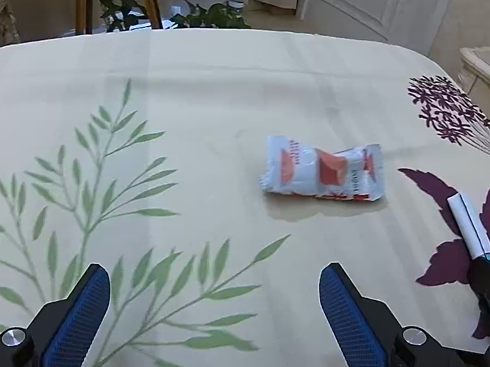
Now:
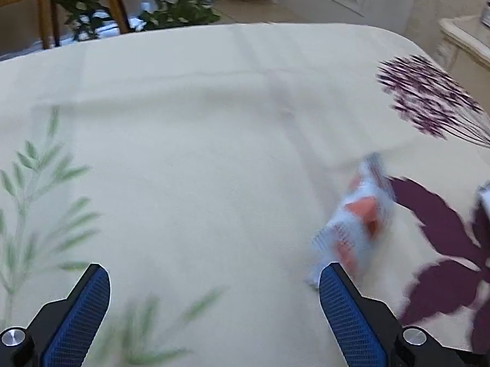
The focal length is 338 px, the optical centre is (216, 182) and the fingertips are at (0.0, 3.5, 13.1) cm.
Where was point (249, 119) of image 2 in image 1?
[301, 110]
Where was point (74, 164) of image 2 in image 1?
[148, 130]
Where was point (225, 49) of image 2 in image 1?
[277, 50]
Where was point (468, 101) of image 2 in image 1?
[483, 119]
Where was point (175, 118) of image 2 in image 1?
[239, 101]
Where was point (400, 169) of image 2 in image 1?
[425, 165]
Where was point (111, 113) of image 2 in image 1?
[181, 90]
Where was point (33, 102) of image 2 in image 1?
[105, 73]
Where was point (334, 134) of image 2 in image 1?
[373, 130]
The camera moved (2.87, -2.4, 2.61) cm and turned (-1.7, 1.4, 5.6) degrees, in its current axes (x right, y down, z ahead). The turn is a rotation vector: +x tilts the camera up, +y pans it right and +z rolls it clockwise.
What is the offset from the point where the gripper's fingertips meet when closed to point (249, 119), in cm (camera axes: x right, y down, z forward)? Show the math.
Same point in image 1: (301, 110)
Lens distortion: too large to triangulate
Estimated depth ≈ 19.5 cm
Right of the camera = (x − centre x) × depth ÷ focal length = (249 − 216) × 19.5 ÷ 338 = 1.9 cm
Down from the camera = (y − centre y) × depth ÷ focal length = (119 − 182) × 19.5 ÷ 338 = -3.6 cm
Offset = (right, down, depth) − fingertips = (1.9, -3.6, 19.5) − (0.0, 3.5, 13.1) = (1.9, -7.1, 6.4) cm
Between the fingers? no
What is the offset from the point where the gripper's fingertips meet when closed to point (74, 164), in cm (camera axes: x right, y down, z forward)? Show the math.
Same point in image 1: (148, 130)
Lens distortion: too large to triangulate
Estimated depth ≈ 17.1 cm
Right of the camera ≈ -7.6 cm
Down from the camera ≈ -1.0 cm
Offset = (right, down, depth) − fingertips = (-7.6, -1.0, 17.1) − (0.0, 3.5, 13.1) = (-7.6, -4.5, 4.0) cm
Between the fingers? no
